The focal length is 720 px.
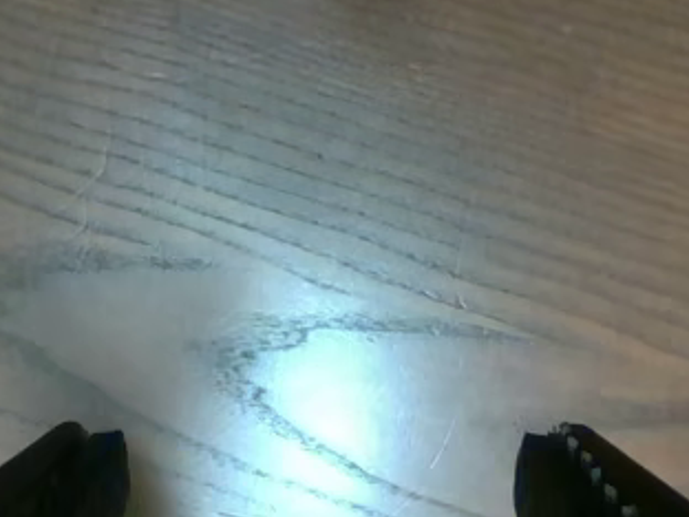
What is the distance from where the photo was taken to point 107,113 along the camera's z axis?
0.213 m

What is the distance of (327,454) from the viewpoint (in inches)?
10.31

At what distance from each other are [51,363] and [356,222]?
117 millimetres

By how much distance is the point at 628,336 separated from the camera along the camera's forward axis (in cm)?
24.2

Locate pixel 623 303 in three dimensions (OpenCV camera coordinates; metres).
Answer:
(0.091, 0.014, 0.237)

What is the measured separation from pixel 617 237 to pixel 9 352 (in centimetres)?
20.6

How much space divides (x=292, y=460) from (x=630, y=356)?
12.3cm

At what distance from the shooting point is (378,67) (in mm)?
207

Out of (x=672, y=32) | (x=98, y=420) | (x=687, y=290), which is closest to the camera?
(x=672, y=32)

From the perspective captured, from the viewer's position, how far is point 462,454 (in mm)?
261

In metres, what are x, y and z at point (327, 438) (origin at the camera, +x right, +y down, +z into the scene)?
(-0.006, 0.063, 0.259)

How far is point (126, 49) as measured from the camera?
205mm

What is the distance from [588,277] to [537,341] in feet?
0.090

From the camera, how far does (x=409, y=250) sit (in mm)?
230

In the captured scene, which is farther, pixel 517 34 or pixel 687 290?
pixel 687 290

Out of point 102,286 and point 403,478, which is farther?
point 403,478

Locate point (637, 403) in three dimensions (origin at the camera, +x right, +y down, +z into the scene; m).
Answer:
(0.100, 0.049, 0.252)

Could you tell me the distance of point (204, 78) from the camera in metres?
0.209

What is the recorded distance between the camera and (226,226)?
227 mm

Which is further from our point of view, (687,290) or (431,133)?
(687,290)

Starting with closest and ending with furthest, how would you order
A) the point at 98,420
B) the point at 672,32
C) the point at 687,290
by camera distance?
the point at 672,32, the point at 687,290, the point at 98,420

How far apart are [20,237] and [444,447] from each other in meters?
0.161

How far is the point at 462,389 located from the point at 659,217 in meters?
0.085
